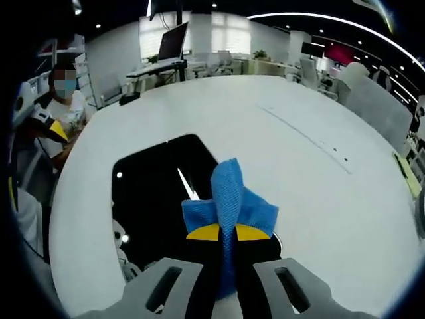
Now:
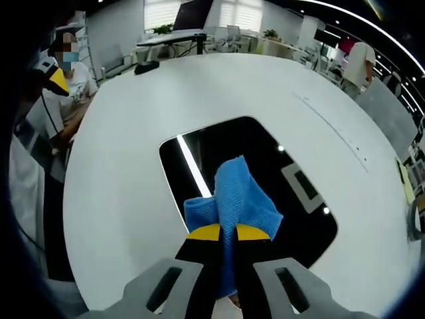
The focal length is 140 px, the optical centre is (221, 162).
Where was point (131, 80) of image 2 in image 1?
[117, 110]
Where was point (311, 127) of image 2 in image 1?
[269, 135]
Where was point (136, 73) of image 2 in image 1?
[121, 104]
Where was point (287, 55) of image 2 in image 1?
[278, 73]
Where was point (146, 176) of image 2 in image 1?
[105, 186]
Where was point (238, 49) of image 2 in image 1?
[231, 73]
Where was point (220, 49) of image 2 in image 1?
[214, 75]
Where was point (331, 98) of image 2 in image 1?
[309, 103]
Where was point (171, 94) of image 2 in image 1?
[141, 121]
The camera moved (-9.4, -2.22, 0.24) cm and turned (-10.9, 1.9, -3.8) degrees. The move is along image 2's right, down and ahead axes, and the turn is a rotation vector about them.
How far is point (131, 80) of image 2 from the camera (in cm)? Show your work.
Same point in image 1: (117, 110)
Lens distortion: too large to triangulate
Estimated depth ≈ 33.6 cm
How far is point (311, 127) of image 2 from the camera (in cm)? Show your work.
Same point in image 1: (269, 135)
Lens distortion: too large to triangulate
Estimated depth ≈ 23.6 cm
